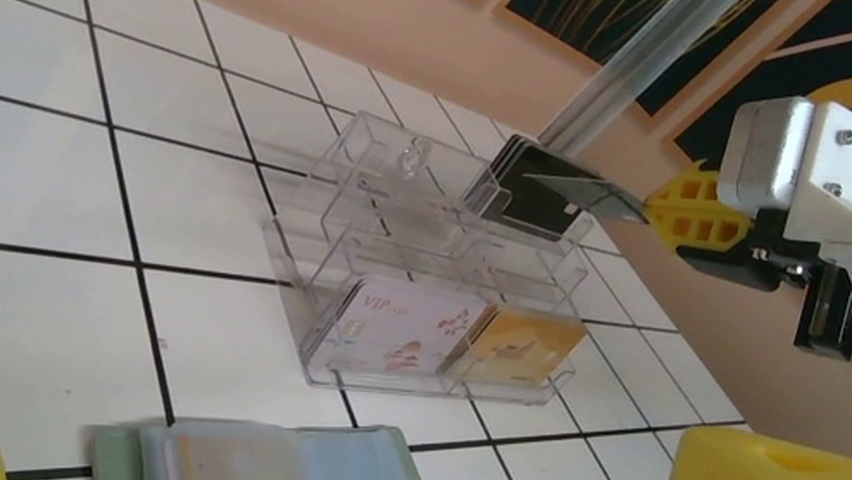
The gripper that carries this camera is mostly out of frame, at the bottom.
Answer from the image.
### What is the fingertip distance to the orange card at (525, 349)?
351 mm

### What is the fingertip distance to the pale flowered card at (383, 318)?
251 mm

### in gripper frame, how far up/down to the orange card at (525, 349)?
down: 191 mm

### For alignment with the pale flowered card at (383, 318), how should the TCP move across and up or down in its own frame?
right: 25 mm, down: 129 mm

